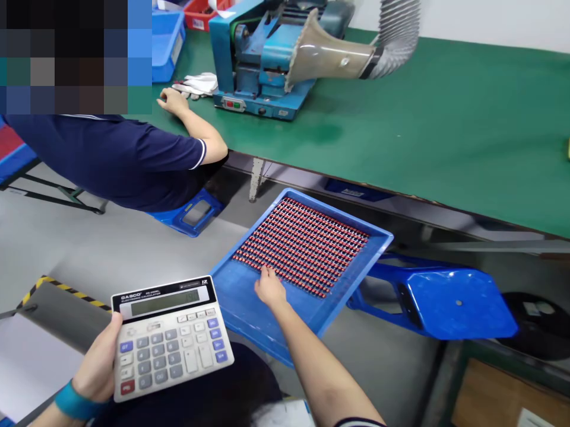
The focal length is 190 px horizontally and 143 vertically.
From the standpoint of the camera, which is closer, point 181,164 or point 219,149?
point 181,164

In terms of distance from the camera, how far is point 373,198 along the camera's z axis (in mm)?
1284

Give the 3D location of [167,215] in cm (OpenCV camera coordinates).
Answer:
(-53.5, 1.6, 74.5)

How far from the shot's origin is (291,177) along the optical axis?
119.9 cm

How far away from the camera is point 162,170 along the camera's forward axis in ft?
1.35

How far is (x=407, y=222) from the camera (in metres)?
1.44

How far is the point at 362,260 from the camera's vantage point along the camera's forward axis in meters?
0.70

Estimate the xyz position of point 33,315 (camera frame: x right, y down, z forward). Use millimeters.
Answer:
(-1688, 956, 820)

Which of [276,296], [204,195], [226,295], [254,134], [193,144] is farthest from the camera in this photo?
[204,195]

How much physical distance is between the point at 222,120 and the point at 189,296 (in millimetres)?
730

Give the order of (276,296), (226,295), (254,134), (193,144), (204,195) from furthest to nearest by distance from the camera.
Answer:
(204,195) → (254,134) → (226,295) → (276,296) → (193,144)

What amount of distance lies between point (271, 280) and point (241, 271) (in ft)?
0.45

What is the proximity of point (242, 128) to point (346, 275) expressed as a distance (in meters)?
0.74

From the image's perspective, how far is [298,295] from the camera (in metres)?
0.62

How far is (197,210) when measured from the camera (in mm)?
1165

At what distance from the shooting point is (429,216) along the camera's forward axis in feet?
4.41

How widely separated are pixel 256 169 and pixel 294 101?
31.2 cm

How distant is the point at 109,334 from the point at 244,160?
1.19m

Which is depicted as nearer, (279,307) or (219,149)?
(279,307)

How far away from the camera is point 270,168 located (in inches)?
46.56

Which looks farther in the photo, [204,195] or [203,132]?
[204,195]

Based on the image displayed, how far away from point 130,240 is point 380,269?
1.49 m

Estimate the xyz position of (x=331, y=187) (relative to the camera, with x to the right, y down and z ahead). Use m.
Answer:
(0.253, -0.204, 1.240)
